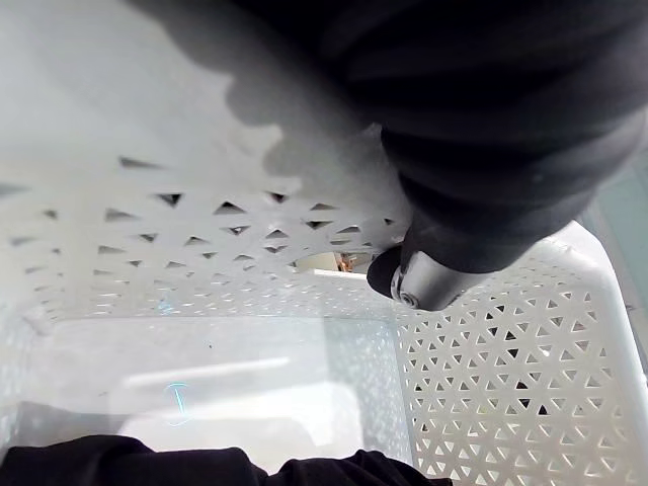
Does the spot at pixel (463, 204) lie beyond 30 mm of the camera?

yes

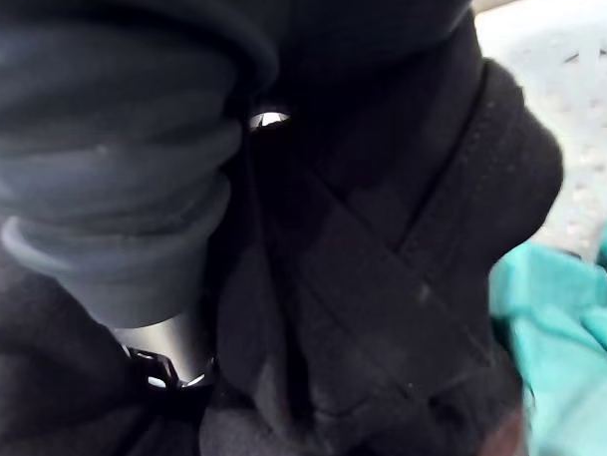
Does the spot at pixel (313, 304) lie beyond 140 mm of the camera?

no

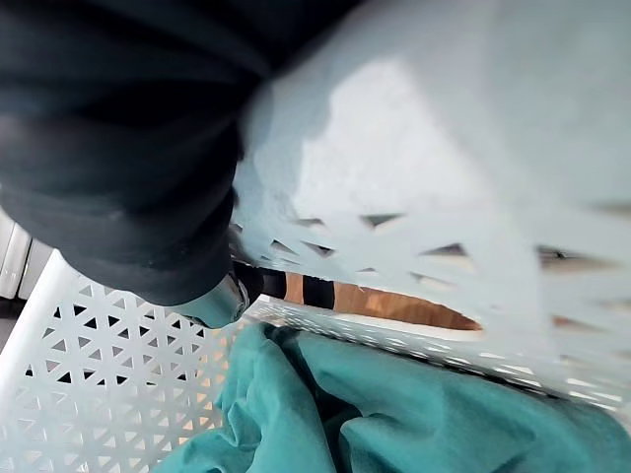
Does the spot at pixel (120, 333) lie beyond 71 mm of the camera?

yes

